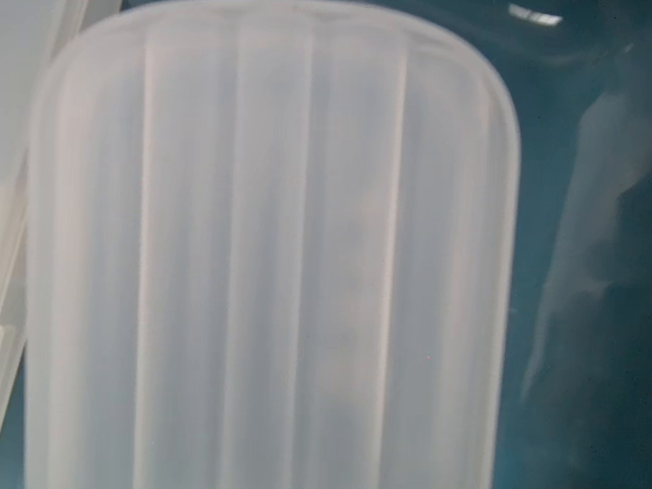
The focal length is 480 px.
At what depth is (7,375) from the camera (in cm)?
10.5

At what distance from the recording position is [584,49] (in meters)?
0.13

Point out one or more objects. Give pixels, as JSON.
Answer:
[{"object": "ribbed frosted case", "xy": [266, 327]}]

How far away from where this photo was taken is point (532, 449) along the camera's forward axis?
13.2 cm

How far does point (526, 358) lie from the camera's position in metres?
0.14

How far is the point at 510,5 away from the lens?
0.427ft

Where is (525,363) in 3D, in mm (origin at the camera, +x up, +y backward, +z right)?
(-30, -135, 51)

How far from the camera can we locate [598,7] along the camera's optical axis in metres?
0.13

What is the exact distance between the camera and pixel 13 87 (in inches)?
4.04

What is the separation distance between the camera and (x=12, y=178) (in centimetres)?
10.1
